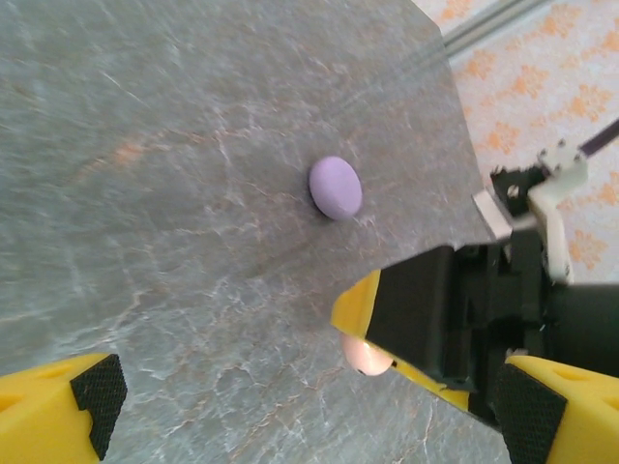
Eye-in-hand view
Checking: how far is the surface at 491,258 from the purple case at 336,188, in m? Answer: 0.137
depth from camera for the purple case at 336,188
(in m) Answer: 0.281
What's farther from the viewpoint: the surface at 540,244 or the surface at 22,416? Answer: surface at 540,244
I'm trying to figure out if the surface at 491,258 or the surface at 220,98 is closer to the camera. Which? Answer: surface at 491,258
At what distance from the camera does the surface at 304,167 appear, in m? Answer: 0.293
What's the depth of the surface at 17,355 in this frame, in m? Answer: 0.142
